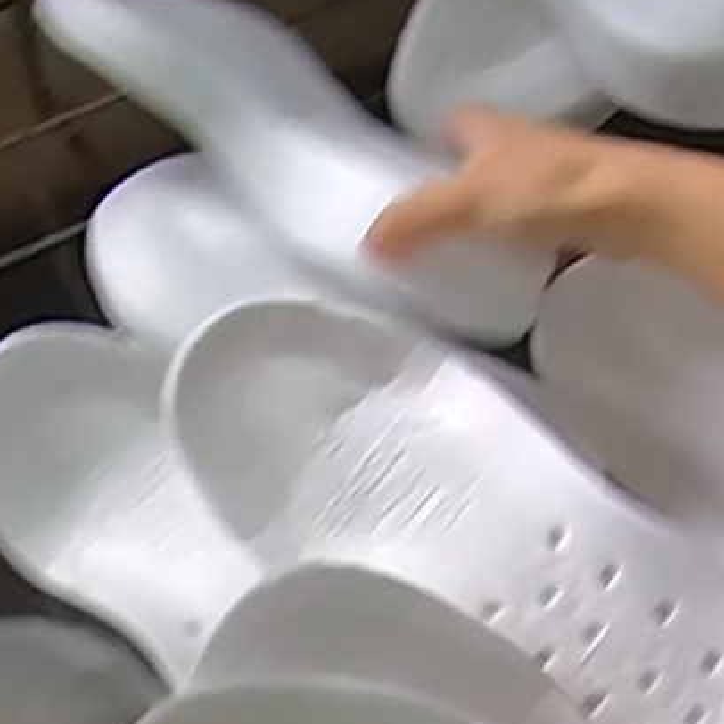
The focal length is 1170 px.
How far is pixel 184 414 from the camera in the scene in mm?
484

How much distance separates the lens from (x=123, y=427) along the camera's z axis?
1.807ft

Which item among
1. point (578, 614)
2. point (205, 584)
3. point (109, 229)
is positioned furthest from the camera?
point (109, 229)

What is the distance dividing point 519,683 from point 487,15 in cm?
38.9

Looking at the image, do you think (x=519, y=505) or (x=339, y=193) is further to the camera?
(x=339, y=193)

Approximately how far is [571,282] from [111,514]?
0.24 meters

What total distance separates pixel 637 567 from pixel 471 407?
0.10 meters

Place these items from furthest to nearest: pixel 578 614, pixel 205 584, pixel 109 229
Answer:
pixel 109 229 > pixel 205 584 > pixel 578 614

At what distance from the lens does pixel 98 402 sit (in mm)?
550

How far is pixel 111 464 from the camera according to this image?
55.0 centimetres

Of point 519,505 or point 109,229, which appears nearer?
point 519,505

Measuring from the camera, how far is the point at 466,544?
46.7 cm

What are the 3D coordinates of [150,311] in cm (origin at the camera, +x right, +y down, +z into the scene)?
(-9.9, -2.4, 56.0)

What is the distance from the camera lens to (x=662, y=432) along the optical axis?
0.53 m

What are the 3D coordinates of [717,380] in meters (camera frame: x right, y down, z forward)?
(0.161, 0.008, 0.520)

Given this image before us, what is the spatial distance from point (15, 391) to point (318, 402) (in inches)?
5.82

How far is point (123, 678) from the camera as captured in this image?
503mm

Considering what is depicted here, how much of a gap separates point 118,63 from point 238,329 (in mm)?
147

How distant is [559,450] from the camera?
462 mm

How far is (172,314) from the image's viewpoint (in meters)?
0.56

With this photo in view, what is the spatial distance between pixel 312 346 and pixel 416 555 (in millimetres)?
100

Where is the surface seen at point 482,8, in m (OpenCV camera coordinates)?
(0.062, -0.182, 0.605)

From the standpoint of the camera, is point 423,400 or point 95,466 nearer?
point 423,400
